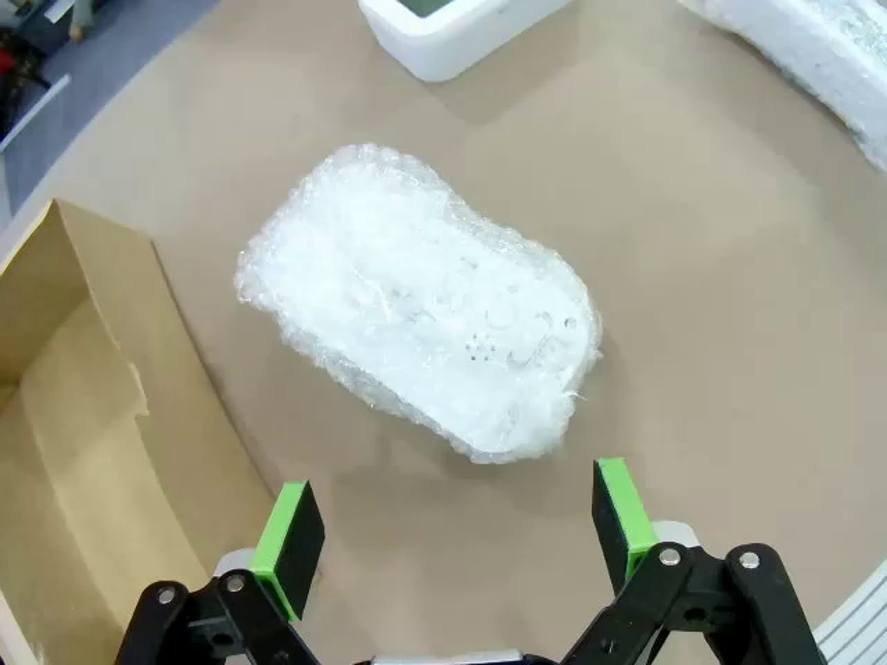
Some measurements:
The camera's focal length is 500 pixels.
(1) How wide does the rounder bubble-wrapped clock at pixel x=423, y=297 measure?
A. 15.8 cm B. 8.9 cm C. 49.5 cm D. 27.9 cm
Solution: B.
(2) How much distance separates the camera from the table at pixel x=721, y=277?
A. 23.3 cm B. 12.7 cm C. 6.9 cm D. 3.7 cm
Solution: A.
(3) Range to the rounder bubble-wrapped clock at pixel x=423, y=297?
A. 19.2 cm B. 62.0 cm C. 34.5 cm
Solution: A.
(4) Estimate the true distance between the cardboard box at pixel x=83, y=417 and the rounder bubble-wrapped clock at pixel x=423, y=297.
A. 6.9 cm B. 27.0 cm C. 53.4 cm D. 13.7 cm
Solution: B.
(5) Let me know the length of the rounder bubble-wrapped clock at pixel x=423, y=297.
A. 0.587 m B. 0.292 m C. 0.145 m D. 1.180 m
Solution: C.
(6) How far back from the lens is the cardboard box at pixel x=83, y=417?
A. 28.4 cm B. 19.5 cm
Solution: A.
